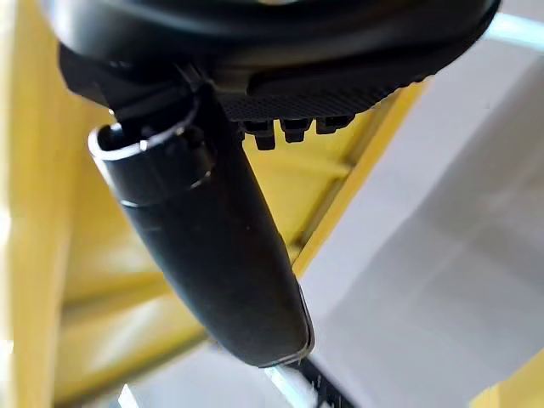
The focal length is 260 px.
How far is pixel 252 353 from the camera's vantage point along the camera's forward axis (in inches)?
3.91

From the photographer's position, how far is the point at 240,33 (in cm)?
4.4

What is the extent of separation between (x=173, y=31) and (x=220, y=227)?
4.0cm

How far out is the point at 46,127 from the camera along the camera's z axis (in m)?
0.10

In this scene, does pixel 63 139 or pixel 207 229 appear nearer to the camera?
pixel 207 229

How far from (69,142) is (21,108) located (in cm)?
1.8

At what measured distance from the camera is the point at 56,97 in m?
0.10

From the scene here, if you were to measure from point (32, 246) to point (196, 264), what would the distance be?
106 mm

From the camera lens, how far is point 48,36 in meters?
0.09

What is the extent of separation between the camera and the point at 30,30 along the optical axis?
0.272 ft

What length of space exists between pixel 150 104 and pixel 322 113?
0.133 feet

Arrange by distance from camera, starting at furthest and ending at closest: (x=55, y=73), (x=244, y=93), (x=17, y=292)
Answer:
(x=17, y=292), (x=55, y=73), (x=244, y=93)

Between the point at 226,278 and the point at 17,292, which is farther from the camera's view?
the point at 17,292

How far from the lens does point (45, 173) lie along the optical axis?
0.354 ft

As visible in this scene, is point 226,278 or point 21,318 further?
point 21,318

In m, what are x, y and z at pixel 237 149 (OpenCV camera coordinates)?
(-0.008, -0.014, 0.060)

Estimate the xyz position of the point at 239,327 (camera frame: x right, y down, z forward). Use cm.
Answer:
(-1.1, 3.9, 8.5)

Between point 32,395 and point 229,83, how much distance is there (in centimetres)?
22.7

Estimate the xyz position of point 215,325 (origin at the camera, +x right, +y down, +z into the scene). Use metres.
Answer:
(-0.018, 0.039, 0.085)

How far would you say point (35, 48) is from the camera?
86mm

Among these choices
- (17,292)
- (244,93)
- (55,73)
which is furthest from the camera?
(17,292)

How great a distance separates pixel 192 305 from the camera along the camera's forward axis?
0.08 meters

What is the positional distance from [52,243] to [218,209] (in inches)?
4.47
